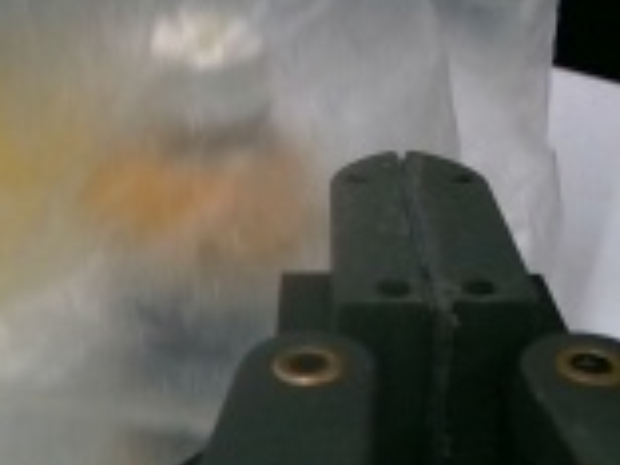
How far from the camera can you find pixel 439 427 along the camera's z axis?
0.081 m

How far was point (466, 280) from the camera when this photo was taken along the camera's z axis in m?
0.084

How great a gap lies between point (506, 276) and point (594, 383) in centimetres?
1.8

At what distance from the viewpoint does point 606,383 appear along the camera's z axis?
70 mm

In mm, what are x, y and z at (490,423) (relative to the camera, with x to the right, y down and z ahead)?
(17, 18, 81)

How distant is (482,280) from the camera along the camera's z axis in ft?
0.275

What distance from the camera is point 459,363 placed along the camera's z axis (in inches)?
3.13

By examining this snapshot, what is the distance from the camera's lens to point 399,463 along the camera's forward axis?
81 millimetres

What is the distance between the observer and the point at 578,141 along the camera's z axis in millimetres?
507

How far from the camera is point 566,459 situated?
6.3 centimetres

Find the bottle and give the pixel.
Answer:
(208,121)

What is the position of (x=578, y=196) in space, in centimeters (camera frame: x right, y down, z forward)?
(14.3, -1.9, 45.8)
